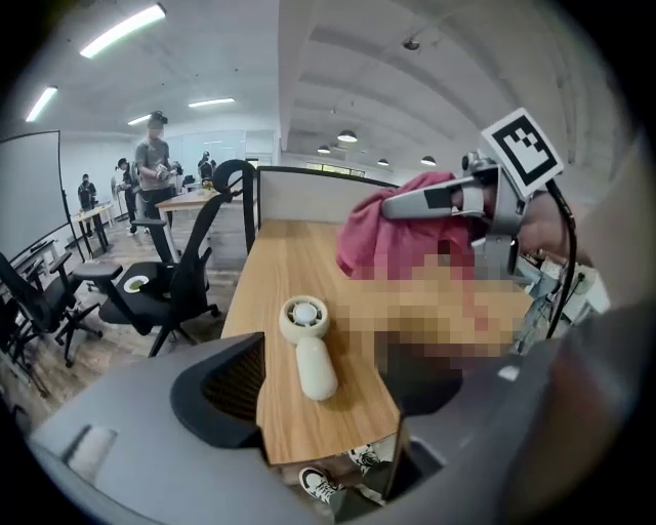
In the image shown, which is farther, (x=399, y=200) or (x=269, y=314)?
(x=269, y=314)

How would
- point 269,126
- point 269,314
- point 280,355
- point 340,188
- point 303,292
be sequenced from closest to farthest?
point 280,355
point 269,314
point 303,292
point 340,188
point 269,126

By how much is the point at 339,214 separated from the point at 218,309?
114.3 cm

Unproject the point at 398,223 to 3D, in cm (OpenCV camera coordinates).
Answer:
(8.3, -4.4, 16.5)

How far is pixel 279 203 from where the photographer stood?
72.8cm

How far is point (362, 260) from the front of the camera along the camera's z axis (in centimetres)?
18.0

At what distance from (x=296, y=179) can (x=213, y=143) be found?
527.6 centimetres

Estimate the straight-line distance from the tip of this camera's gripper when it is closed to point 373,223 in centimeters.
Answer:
12.4

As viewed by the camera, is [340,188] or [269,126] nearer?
[340,188]

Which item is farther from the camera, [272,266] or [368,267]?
[272,266]

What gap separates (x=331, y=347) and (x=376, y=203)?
0.21m

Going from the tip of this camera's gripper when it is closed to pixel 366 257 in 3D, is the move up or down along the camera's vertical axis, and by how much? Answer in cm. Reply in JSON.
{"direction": "up", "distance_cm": 5.7}

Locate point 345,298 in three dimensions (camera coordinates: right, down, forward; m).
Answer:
(0.042, 0.079, 0.313)

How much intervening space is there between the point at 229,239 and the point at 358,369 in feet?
8.38

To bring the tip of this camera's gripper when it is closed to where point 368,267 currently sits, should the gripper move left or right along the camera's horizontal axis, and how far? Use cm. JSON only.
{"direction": "right", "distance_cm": 4.3}

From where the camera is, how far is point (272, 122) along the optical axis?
364.0cm

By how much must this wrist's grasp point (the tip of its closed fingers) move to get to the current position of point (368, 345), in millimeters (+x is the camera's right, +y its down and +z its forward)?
(59, 78, 110)

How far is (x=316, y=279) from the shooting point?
36.0cm

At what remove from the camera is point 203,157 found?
2.75 meters

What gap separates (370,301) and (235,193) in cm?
71.7

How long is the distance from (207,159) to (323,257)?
443.8cm

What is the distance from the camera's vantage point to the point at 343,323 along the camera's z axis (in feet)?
0.84

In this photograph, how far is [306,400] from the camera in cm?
14.5

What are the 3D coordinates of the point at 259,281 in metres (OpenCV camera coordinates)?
(-0.146, 0.045, 0.325)

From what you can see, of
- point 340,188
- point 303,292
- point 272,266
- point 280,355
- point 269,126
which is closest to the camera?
point 280,355

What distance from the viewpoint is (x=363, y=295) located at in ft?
1.07

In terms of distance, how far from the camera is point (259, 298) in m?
0.28
